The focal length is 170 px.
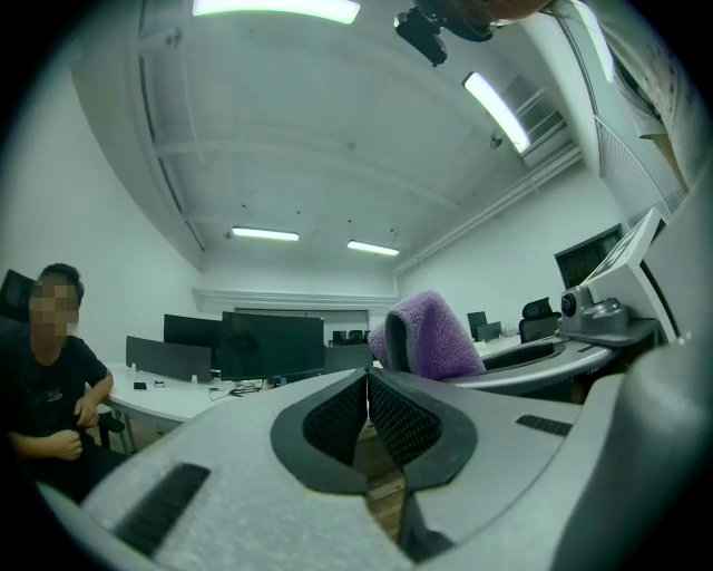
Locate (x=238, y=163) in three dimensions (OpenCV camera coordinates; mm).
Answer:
(-1932, -1907, 1951)

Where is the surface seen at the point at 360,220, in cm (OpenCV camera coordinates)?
(-3.4, -140.5, 353.2)

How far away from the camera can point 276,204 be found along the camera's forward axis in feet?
9.463

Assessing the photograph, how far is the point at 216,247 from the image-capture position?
11.411 ft

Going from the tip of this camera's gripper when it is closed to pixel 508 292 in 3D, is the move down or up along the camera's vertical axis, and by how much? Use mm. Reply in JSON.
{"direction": "down", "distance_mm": 92}

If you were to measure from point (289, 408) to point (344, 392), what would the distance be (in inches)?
1.39

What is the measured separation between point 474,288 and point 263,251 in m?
4.918

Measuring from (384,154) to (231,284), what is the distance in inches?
165.29

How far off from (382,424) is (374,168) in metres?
3.007

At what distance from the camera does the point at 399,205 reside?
10.464ft

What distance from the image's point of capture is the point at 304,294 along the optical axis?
3968 mm

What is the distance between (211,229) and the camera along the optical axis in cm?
299.4

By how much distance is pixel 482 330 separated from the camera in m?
2.054

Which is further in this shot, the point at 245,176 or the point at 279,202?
the point at 279,202

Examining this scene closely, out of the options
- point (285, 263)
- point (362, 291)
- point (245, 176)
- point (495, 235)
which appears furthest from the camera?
point (362, 291)

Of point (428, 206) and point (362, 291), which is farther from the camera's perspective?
point (362, 291)

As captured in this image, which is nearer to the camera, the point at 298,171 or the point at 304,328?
the point at 304,328

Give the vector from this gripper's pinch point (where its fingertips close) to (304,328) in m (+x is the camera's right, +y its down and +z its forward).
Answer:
(-0.380, 0.232, 0.933)

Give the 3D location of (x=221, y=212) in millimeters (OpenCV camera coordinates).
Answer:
(-2919, -1497, 2731)

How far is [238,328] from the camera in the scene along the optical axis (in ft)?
2.592

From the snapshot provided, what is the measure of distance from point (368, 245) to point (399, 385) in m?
3.484

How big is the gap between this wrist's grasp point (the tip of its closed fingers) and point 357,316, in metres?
4.463

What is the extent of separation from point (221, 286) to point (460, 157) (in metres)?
5.532

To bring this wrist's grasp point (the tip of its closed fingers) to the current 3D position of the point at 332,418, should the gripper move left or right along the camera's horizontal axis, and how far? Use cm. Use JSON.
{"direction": "left", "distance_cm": 2.3}

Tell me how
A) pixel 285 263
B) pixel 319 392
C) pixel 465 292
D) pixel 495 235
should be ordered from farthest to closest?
pixel 285 263
pixel 465 292
pixel 495 235
pixel 319 392

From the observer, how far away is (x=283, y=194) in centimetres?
269.8

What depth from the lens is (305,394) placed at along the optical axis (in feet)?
0.243
